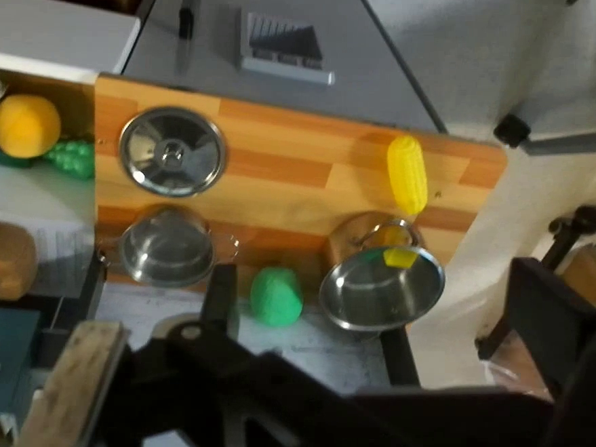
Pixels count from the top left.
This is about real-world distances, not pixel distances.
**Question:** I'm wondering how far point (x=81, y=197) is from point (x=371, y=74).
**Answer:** About 15 inches

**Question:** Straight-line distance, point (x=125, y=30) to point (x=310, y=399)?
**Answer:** About 20 inches

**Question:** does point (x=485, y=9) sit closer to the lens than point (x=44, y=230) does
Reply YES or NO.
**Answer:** NO

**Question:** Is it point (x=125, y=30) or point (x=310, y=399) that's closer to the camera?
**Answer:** Point (x=310, y=399)

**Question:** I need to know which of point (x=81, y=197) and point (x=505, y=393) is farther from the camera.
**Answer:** Point (x=81, y=197)

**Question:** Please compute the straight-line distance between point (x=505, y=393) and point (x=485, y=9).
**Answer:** About 42 inches

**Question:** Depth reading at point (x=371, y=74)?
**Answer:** About 25 inches

